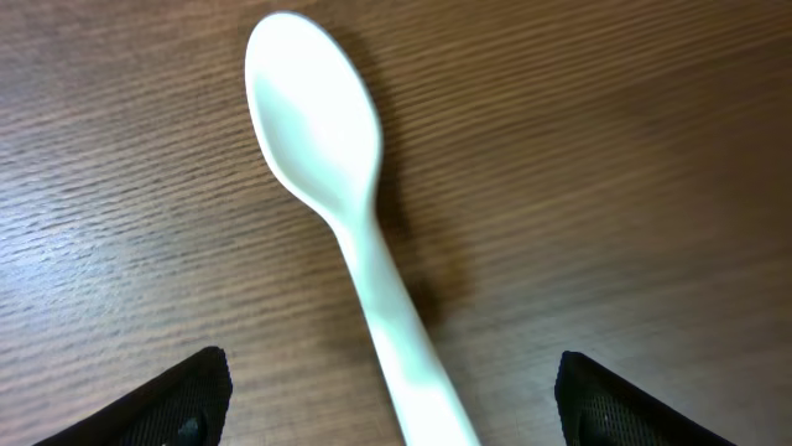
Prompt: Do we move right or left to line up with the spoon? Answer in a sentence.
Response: The answer is left.

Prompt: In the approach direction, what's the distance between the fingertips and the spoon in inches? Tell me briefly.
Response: Around 1.8 in forward.

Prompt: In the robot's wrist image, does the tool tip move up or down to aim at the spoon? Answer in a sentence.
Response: The gripper should go up.

